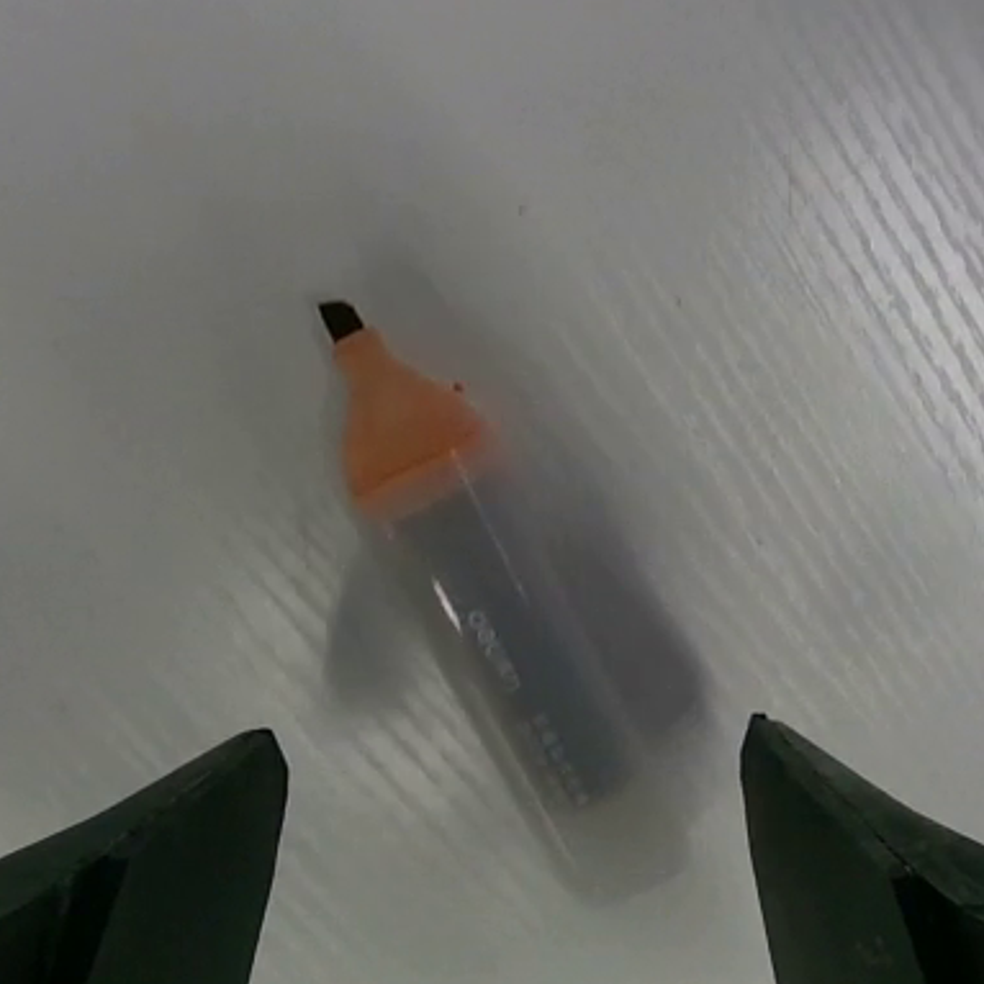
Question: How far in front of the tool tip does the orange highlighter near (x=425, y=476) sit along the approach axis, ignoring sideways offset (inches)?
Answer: 1.3 in or so.

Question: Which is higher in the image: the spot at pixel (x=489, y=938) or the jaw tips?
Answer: In the image, the jaw tips appear higher than the spot at pixel (x=489, y=938).

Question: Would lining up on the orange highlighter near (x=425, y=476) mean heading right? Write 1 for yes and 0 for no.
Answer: 0

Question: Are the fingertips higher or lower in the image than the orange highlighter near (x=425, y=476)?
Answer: The fingertips are lower in the image.

